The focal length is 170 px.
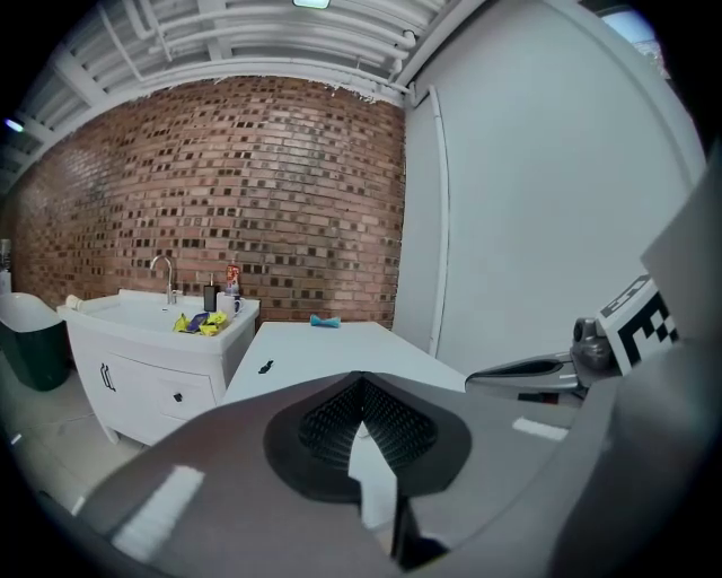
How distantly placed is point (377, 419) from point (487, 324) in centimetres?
64.3

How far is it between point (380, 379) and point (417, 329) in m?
0.867

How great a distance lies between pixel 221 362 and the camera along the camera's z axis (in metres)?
0.405

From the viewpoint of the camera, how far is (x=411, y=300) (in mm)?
969

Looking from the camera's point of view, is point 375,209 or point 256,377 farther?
point 375,209

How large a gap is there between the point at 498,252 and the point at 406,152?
3.371ft

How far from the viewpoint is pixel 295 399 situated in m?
0.067

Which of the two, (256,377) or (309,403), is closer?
(309,403)

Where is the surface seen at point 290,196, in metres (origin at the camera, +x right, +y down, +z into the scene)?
(-0.394, -0.511, 0.848)

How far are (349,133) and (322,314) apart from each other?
120.2 cm

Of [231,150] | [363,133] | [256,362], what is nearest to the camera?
[256,362]

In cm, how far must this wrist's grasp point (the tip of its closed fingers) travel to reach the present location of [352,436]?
4.6

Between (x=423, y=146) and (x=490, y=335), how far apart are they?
1.135 metres

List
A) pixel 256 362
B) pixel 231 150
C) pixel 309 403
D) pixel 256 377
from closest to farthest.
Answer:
pixel 309 403 < pixel 256 377 < pixel 256 362 < pixel 231 150

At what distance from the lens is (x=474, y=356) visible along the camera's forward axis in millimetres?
567

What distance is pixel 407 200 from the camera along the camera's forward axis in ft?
3.411

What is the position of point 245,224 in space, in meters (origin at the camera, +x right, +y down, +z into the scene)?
(-0.622, -0.346, 0.784)

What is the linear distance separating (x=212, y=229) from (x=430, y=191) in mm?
1215

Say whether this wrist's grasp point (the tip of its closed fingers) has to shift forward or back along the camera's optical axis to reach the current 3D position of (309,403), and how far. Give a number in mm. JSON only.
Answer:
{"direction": "back", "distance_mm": 46}

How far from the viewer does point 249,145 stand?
724 millimetres

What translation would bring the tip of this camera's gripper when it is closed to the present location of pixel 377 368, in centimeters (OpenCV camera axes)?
(3.8, 17.4, 34.2)

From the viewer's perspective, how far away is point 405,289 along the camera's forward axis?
103.4 centimetres

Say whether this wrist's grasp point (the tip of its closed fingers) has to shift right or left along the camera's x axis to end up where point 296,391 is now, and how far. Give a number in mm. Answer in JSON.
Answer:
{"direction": "left", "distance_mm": 41}

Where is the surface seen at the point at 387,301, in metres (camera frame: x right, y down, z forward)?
(0.175, 0.092, 1.109)

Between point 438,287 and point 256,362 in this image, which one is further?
point 438,287

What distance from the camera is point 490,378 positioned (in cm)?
12.2

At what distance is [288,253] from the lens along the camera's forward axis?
2.878 ft
